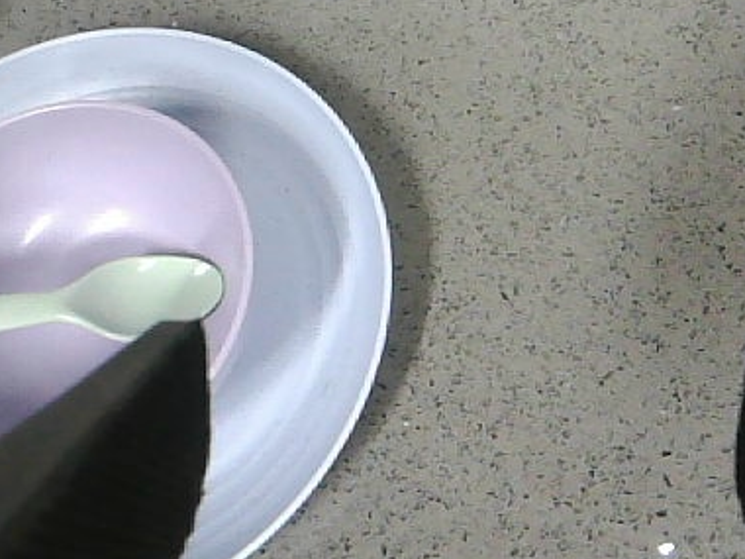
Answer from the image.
**Question:** What is the remaining forward travel for the fingers to reach the bowl at column 61, row 191? Report lengths in meters. Just the number.
**Answer:** 0.250

**Question:** How far ahead of the fingertips, in the direction they point, is the spoon at column 126, row 295? Report lengths in meters. Just the number.
**Answer:** 0.218

**Question:** Left or right: where is the plate at column 293, row 387 relative to the jaws?
**Answer:** left

**Question:** The bowl at column 61, row 191: left or right of the hand?
**Answer:** left

**Question:** From the camera, how far is the plate at column 293, row 387? Report lengths in meters. Just the number.
**Answer:** 0.361

**Question:** My fingers vs the spoon at column 126, row 295: how far apart, left to right? Report lengths in meters. Just the number. Use signs: + is right.
**Answer:** -0.130

